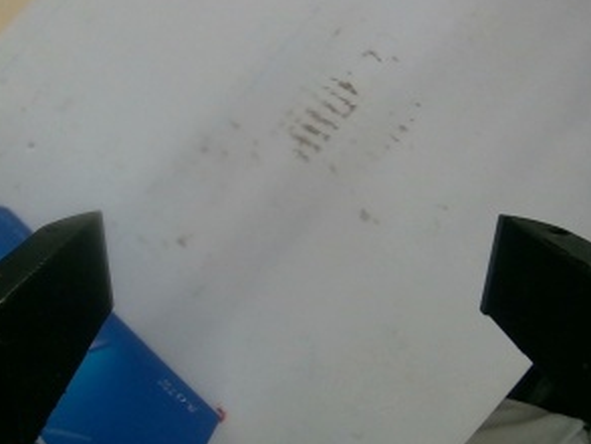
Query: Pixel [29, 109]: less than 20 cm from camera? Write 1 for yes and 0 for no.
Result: 0
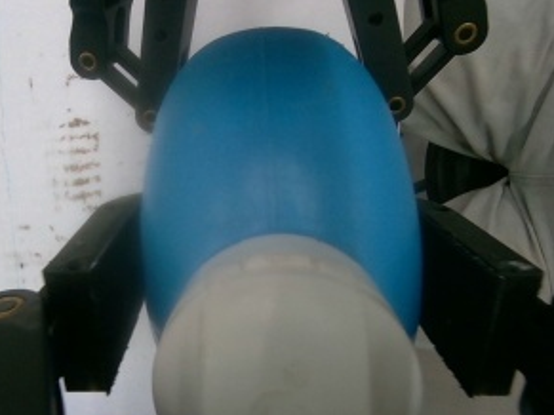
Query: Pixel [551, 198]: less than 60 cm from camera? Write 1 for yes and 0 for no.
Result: 1
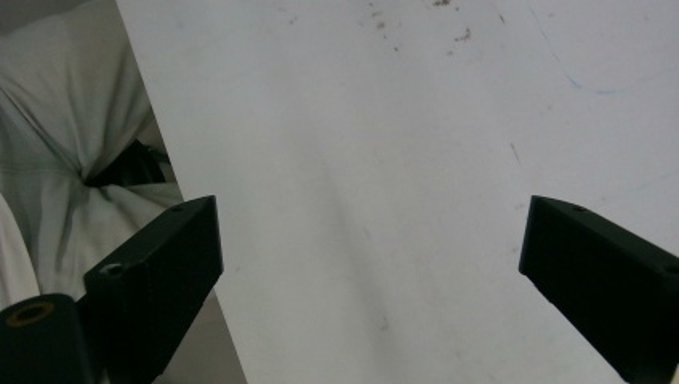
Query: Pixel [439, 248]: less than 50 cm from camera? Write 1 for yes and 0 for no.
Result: 1
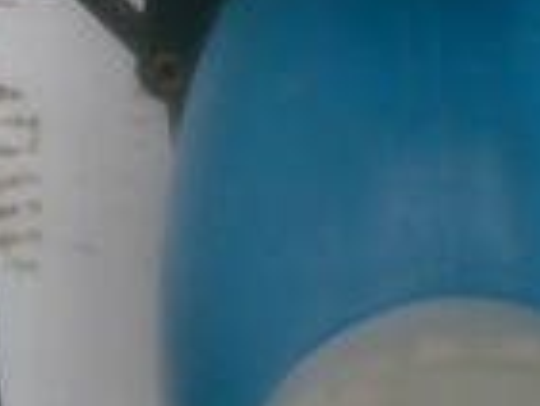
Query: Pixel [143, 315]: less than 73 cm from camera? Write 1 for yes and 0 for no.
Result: 1
